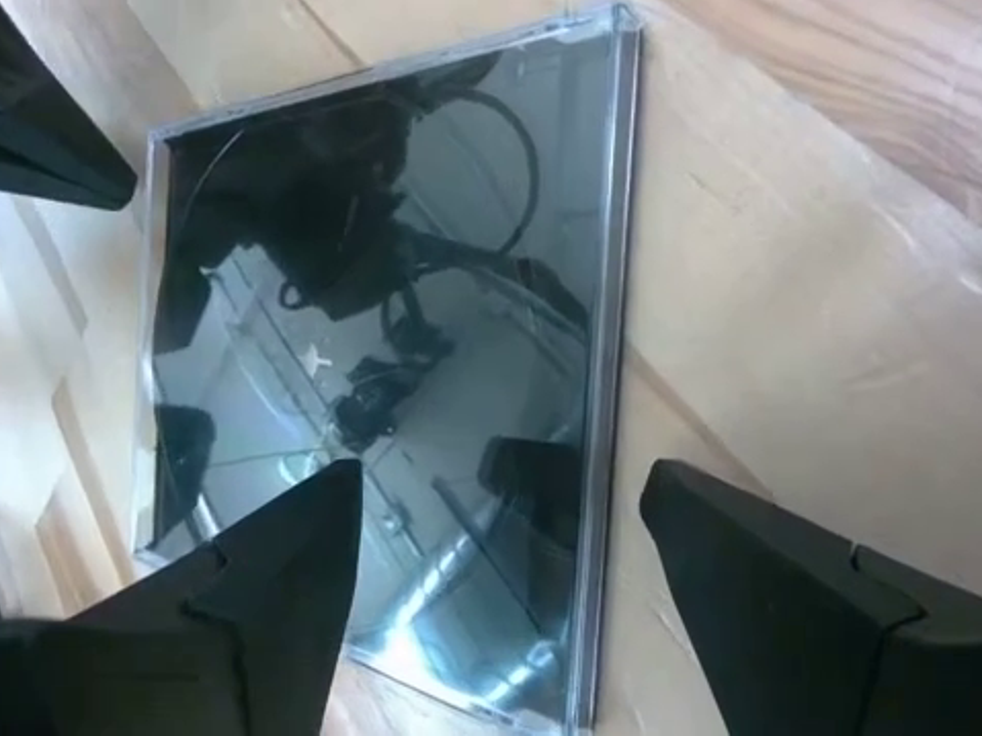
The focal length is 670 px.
How much should the end effector move right or left, up or down, and forward or back to get to the mirrored case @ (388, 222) in centimeters? Answer in a sentence.
To land the fingertips on the mirrored case, translate the gripper 2.4cm left, 3.5cm up and 5.3cm forward.
